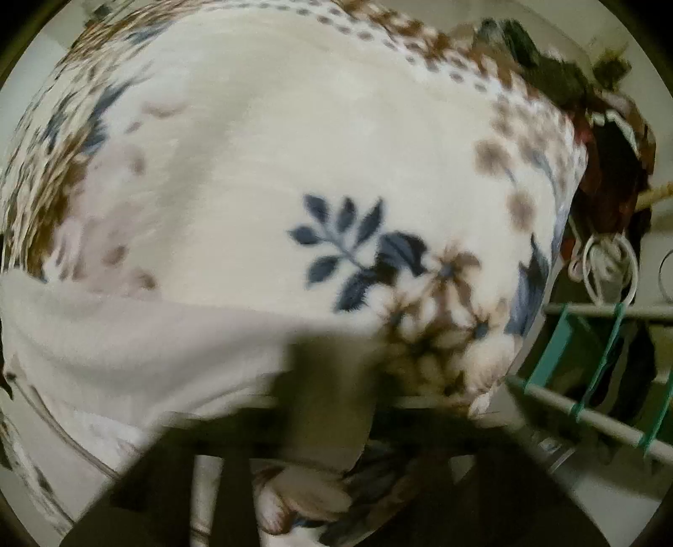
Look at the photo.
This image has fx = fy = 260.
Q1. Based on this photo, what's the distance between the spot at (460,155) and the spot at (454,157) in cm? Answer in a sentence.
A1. The vector from the spot at (460,155) to the spot at (454,157) has a length of 0.4 cm.

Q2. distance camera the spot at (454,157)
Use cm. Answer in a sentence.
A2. Measured from the camera, the spot at (454,157) is 10.0 cm away.

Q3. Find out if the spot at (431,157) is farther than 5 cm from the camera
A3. yes

